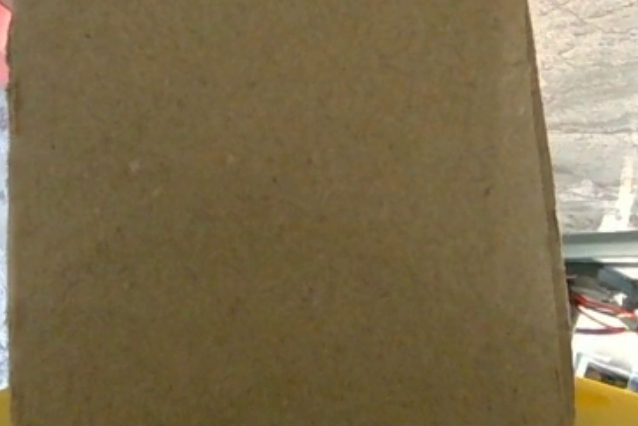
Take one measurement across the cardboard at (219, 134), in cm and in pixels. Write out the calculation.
Real span ≈ 5.0 cm
Edge pixels: (12, 135), (541, 133)
Span in the image = √((541 - 12)² + (135 - 133)²) = 529 px
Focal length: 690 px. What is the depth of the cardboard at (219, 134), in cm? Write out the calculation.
Distance from the camera = focal length · real span / span in the image = 690 · 5.0 / 529 = 6.5 cm
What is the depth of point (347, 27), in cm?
6.5
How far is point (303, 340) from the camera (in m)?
0.06
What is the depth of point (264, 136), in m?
0.06
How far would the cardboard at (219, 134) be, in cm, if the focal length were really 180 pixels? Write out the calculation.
Distance from the camera = focal length · real span / span in the image = 180 · 5.0 / 529 = 1.7 cm
